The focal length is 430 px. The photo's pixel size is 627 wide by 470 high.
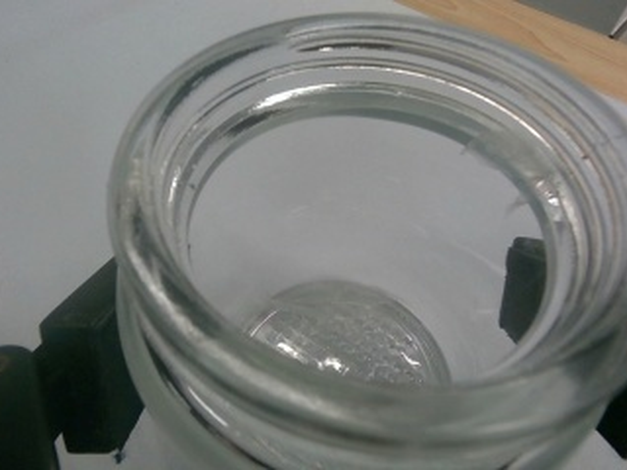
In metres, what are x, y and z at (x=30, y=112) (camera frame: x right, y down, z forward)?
(-0.137, -0.059, 0.203)

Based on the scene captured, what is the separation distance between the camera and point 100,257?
0.16 metres

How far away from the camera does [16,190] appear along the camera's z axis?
0.17 metres

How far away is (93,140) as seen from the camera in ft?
0.63

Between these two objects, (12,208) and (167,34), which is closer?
(12,208)

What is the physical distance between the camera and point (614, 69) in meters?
0.24

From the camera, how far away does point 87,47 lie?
0.23m

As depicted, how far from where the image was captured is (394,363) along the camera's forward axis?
4.89 inches

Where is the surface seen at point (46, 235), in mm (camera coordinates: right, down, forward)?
(-103, 0, 162)

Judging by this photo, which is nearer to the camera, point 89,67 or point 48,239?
point 48,239

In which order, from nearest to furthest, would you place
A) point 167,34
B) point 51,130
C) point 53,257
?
1. point 53,257
2. point 51,130
3. point 167,34

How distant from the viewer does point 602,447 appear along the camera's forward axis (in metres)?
0.10

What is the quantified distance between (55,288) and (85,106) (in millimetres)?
102

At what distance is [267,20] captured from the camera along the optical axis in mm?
257

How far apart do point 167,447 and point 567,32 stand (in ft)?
0.99

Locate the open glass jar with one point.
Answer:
[383,243]

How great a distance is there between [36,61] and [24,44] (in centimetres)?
2.0
